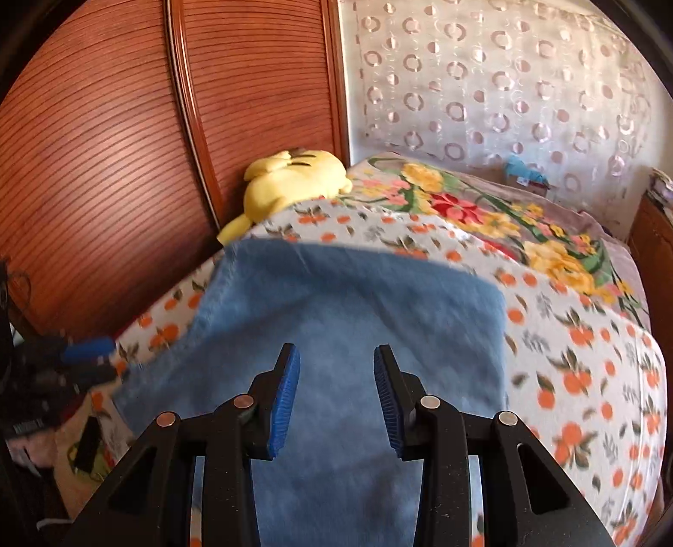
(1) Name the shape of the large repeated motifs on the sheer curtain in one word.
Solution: Circles
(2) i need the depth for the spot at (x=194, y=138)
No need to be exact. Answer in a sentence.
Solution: From the viewpoint of this photo, the spot at (x=194, y=138) is 59 centimetres away.
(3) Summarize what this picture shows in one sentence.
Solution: Two black gripper jaws with blue pads are held over a blue cloth on a bed, with a yellow plush toy, a wooden wardrobe and a patterned curtain behind.
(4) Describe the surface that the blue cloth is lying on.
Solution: It lies on a bed covered with white fabric printed with orange fruit and leaves.
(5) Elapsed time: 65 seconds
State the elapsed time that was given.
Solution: 65 seconds
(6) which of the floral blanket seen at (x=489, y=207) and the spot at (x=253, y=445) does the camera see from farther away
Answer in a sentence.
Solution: Of the floral blanket seen at (x=489, y=207) and the spot at (x=253, y=445), the one with the larger depth is the floral blanket seen at (x=489, y=207).
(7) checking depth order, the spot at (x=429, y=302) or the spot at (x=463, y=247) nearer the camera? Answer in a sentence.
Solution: Comparing the spot at (x=429, y=302) and the spot at (x=463, y=247), the smaller distance from the camera belongs to the spot at (x=429, y=302).
